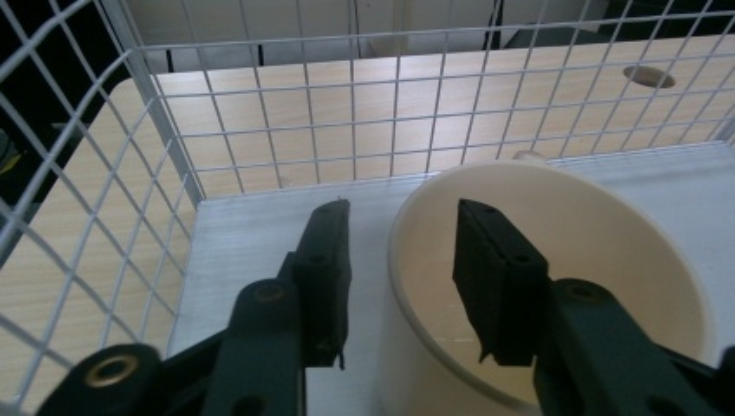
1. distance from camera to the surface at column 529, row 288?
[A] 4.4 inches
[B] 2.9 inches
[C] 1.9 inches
B
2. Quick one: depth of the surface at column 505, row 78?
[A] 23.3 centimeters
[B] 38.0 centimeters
B
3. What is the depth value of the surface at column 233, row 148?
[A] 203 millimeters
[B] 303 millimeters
B
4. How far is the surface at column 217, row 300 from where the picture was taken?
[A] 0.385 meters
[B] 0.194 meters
B
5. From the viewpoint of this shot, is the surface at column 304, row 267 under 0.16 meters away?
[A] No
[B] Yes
B
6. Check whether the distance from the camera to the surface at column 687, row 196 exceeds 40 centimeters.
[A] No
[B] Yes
A
